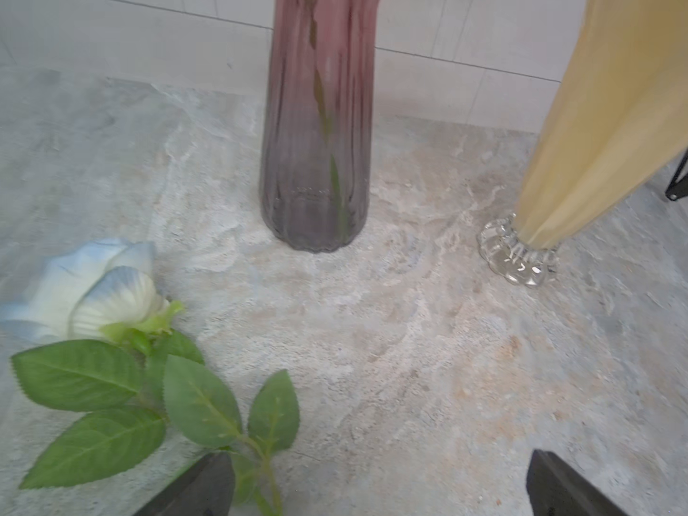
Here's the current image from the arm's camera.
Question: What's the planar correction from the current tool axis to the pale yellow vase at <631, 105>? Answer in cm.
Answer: right 15.2 / up 8.8

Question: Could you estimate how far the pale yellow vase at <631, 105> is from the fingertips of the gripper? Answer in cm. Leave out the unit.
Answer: 23.5

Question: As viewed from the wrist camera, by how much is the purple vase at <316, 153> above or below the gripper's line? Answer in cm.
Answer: up 5.8

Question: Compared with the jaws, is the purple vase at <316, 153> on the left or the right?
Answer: left

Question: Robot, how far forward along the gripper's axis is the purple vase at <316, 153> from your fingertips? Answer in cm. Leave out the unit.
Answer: 19.2

